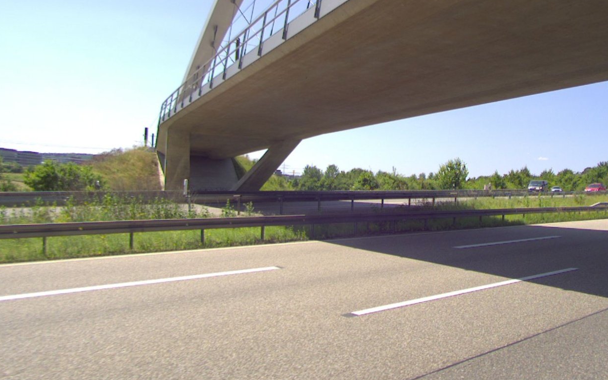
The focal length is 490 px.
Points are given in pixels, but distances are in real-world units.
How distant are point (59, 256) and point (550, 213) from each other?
79.0 feet

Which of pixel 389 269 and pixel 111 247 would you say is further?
pixel 111 247

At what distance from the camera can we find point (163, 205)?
17012 mm

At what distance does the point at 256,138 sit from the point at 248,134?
4308 millimetres

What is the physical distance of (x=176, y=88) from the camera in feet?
103

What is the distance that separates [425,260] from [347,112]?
17.9m

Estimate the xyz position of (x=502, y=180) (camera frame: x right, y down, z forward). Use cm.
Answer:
(2882, -133, 6912)

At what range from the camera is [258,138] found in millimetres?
43582

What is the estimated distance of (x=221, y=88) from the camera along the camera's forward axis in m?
22.5

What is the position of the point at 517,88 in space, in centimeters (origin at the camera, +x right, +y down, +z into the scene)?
(867, -395, 1928)

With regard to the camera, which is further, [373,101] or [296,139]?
[296,139]

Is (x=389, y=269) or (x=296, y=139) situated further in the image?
(x=296, y=139)

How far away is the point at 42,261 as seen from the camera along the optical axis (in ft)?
37.1

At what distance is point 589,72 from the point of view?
1609cm

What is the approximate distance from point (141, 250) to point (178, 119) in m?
21.8

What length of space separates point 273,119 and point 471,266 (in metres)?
23.6

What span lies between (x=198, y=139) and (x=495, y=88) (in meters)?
32.4

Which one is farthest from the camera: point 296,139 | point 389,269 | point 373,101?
point 296,139

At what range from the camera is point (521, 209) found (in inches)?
951

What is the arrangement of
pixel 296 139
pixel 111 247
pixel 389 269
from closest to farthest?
pixel 389 269
pixel 111 247
pixel 296 139

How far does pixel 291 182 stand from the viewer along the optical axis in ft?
194

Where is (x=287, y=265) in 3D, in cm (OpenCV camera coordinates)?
(-32, 148, 1005)

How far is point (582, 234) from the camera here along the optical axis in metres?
17.0
